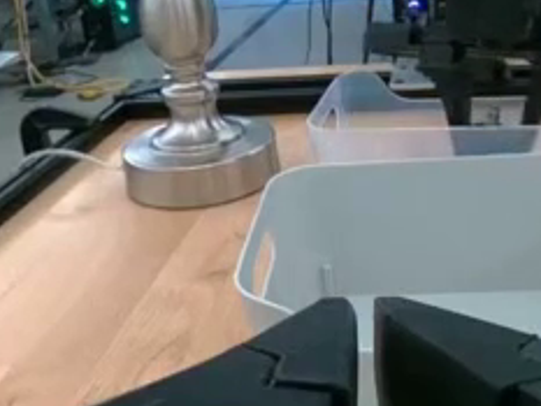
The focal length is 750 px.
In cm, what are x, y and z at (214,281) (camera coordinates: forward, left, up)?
(47.9, 3.5, -5.0)

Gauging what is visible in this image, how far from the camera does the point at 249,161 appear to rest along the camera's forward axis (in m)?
0.598

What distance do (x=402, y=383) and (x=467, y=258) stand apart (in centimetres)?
35.1

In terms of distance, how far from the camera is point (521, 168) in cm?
40.2

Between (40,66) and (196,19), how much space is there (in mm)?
4006

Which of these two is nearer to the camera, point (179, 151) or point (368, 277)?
point (368, 277)

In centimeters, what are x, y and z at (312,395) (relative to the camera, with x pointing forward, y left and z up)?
(6.4, -0.4, -1.6)

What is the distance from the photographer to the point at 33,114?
0.773 m

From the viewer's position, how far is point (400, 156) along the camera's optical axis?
471 mm

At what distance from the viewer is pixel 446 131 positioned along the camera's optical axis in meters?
0.457

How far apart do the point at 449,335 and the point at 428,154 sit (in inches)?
15.45

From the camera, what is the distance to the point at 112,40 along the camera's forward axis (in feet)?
14.806

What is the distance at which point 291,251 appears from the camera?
41.2 cm

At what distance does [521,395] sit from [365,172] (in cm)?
35.5

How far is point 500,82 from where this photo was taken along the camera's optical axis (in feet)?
1.606

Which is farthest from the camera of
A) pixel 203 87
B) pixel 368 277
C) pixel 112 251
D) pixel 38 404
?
pixel 203 87

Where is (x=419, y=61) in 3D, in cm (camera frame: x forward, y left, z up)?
(50.8, -10.1, 9.6)

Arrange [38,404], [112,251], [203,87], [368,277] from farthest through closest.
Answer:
1. [203,87]
2. [112,251]
3. [368,277]
4. [38,404]

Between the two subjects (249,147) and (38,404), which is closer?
(38,404)

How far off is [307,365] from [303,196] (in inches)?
13.60

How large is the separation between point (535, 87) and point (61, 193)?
0.393m

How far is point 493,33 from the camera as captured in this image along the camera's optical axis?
45.1 cm

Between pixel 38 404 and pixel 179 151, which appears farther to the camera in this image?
pixel 179 151
